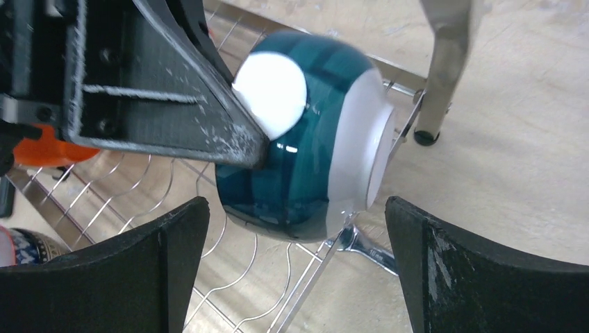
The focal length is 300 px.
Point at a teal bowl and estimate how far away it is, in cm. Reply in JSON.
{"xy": [293, 200], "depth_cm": 12.4}
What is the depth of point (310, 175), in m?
0.121
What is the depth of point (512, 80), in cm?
28.5
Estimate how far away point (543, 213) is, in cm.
24.8
